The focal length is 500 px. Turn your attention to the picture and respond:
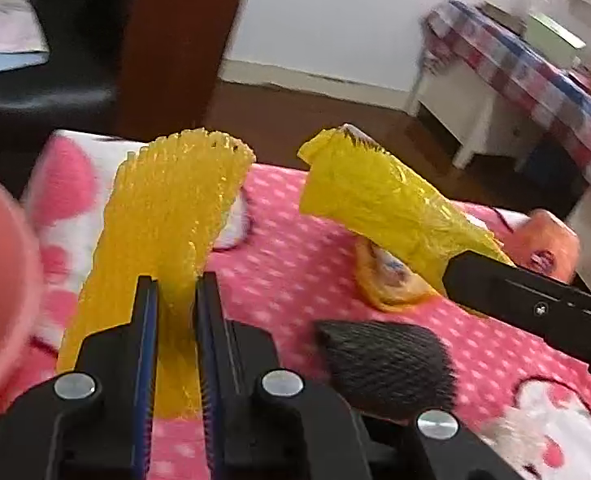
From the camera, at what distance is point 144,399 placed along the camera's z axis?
0.081 metres

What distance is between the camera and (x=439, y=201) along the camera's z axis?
185mm

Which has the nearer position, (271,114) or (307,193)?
(307,193)

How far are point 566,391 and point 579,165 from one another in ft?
4.005

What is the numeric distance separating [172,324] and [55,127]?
705mm

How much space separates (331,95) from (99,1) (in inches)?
44.88

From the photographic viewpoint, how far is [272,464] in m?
0.073

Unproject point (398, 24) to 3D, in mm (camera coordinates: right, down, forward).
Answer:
(427, -797, 1774)

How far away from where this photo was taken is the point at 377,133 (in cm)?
181.0

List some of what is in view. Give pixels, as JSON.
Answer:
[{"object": "yellow foam net", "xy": [170, 207]}]

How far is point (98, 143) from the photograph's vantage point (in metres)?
0.371

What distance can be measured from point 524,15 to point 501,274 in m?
2.294

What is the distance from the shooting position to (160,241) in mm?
122

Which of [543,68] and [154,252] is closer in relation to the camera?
[154,252]

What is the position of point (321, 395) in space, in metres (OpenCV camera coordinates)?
(0.005, 0.027, 0.083)

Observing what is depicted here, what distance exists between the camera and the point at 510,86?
61.77 inches

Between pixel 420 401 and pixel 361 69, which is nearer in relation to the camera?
pixel 420 401

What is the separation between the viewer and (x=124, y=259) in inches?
4.95
